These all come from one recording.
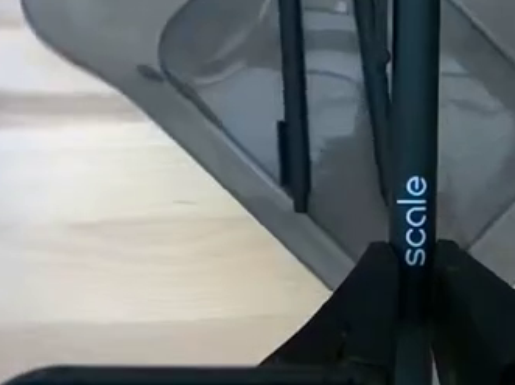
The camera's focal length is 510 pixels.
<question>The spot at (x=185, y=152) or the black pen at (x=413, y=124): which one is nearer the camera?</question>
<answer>The black pen at (x=413, y=124)</answer>
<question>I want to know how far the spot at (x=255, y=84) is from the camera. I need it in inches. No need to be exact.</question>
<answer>Approx. 9 inches</answer>
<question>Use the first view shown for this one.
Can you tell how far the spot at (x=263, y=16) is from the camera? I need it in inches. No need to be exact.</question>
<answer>Approx. 9 inches</answer>
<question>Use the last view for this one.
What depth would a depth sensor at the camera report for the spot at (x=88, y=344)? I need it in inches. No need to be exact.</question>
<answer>Approx. 10 inches</answer>
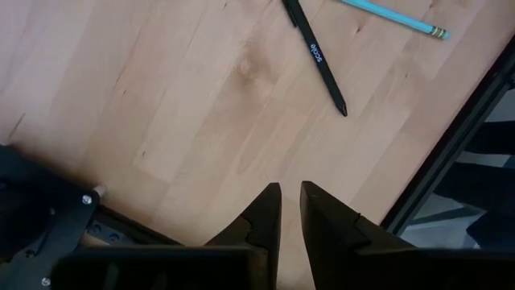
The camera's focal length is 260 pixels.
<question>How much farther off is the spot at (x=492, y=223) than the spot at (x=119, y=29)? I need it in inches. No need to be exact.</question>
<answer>Approx. 21 inches</answer>
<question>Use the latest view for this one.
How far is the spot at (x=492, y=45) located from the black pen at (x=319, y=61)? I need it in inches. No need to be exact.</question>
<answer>Approx. 7 inches</answer>
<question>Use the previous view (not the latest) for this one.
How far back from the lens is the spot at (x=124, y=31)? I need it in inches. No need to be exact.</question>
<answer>Approx. 10 inches</answer>
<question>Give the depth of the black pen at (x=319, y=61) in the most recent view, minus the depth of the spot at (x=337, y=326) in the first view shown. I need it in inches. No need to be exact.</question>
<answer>8 inches</answer>
